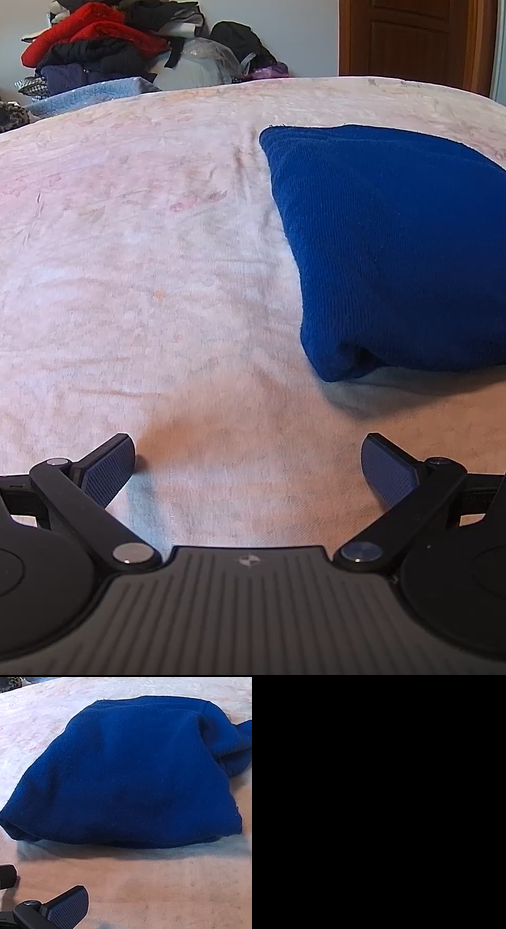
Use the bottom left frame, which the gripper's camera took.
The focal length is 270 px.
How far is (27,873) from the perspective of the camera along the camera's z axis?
0.203 metres

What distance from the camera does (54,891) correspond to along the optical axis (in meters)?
0.185

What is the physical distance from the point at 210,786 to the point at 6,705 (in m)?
0.692

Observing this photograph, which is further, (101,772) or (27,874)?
(101,772)

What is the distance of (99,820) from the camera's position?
0.665ft

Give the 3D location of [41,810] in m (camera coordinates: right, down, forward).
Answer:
(-0.071, 0.005, 0.217)

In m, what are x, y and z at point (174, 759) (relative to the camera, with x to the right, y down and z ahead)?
(0.040, -0.037, 0.222)

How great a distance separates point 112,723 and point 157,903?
213mm

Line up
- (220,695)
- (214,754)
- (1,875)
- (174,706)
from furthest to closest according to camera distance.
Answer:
(220,695) > (174,706) > (214,754) > (1,875)

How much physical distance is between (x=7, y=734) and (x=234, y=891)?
1.583 feet

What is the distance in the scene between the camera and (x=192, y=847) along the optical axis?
192 mm

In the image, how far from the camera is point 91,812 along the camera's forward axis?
21.0 cm

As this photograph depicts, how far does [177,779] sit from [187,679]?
18.07 inches

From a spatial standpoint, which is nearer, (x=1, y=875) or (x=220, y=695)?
(x=1, y=875)

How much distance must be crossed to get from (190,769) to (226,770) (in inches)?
2.24

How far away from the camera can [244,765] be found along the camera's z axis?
0.252 m

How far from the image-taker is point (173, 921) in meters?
0.150

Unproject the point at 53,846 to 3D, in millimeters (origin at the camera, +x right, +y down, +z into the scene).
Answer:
(-63, 36, 221)

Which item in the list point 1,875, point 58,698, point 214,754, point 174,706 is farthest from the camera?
point 58,698

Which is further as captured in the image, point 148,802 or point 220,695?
point 220,695

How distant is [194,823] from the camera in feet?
0.600

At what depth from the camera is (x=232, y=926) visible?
138mm

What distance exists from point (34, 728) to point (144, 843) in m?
0.362
